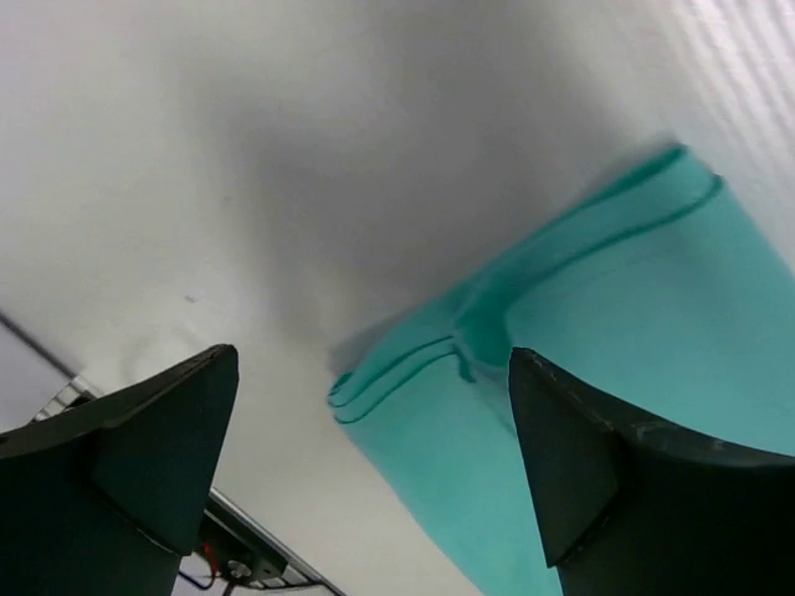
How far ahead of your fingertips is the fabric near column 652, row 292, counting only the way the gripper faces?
27 millimeters
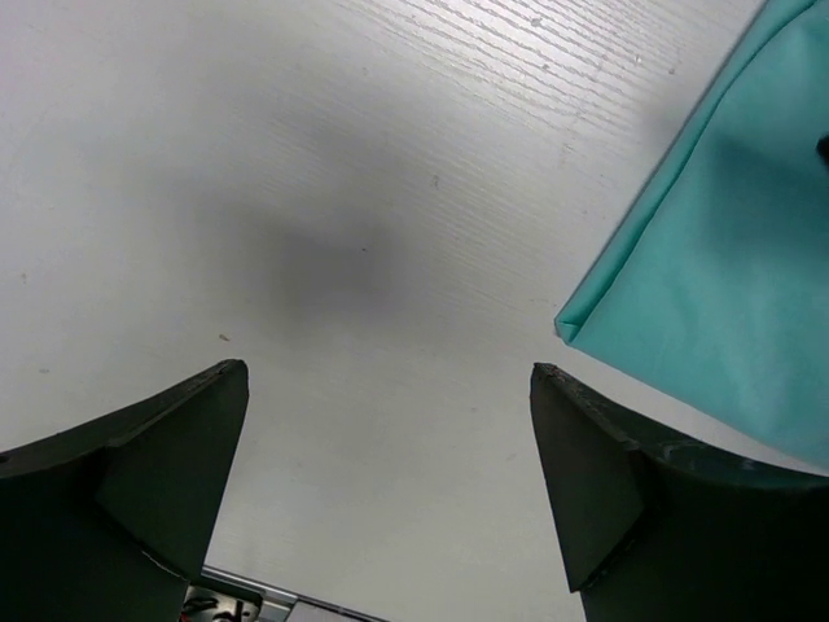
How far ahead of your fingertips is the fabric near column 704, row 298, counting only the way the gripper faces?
97 millimeters
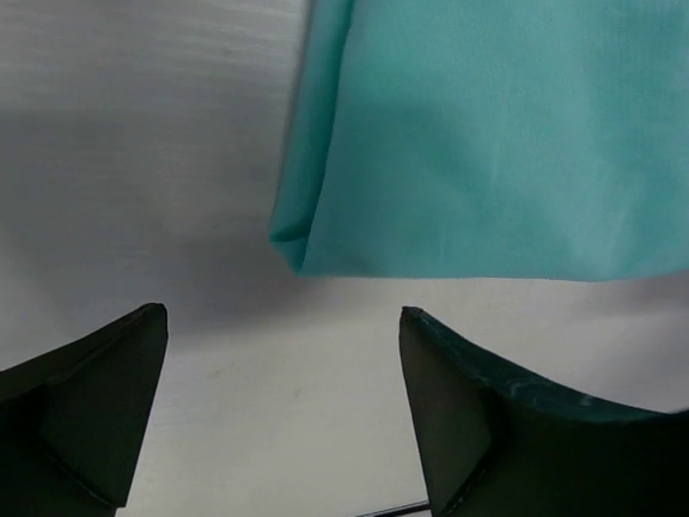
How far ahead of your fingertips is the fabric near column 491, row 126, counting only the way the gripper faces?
31 millimeters
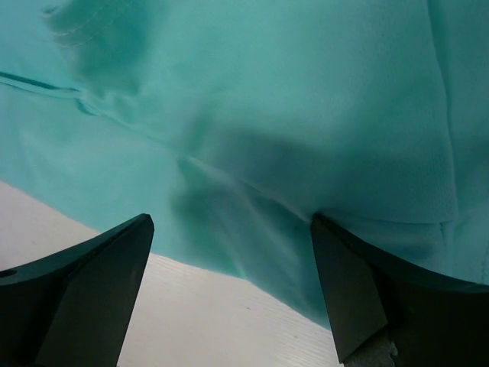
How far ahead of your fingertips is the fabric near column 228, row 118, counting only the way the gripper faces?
34 millimeters
